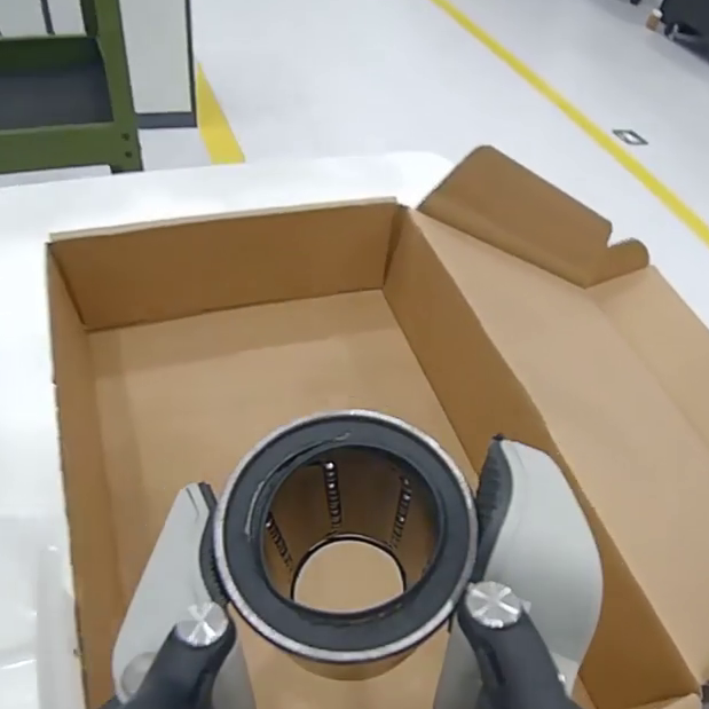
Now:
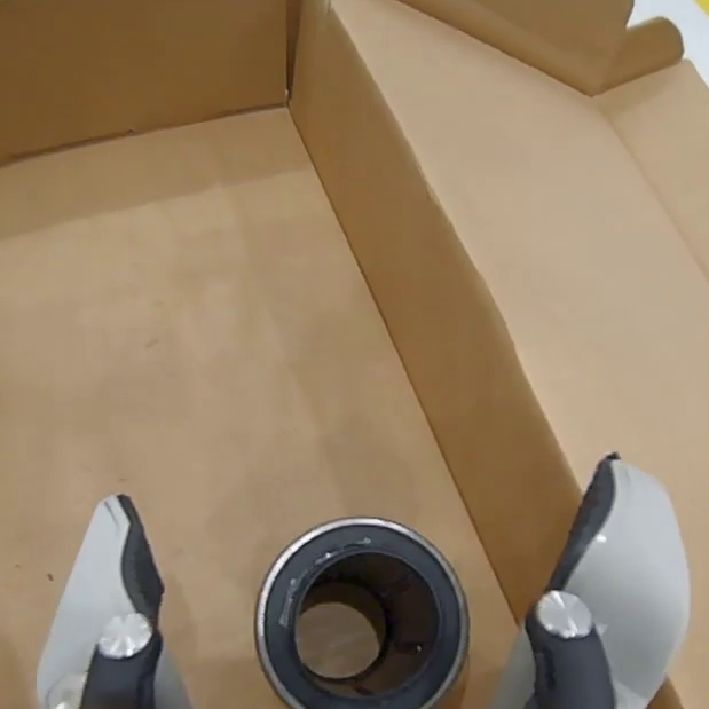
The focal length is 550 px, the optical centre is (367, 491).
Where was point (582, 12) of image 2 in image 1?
[576, 236]
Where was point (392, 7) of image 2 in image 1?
[456, 234]
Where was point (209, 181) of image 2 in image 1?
[331, 332]
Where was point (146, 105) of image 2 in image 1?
[295, 285]
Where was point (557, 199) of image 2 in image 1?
[564, 348]
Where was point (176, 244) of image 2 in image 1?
[310, 368]
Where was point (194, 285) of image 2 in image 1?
[321, 394]
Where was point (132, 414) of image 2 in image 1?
hidden
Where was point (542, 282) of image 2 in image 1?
[557, 391]
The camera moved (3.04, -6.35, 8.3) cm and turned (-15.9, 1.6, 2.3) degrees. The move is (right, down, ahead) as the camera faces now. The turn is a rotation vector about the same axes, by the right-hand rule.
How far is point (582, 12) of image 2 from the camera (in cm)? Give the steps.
Same point in image 1: (576, 236)
Lens distortion: too large to triangulate
Estimated depth ≈ 26.3 cm
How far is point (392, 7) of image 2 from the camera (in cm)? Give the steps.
Same point in image 1: (456, 234)
Lens distortion: too large to triangulate
Estimated depth ≈ 21.5 cm
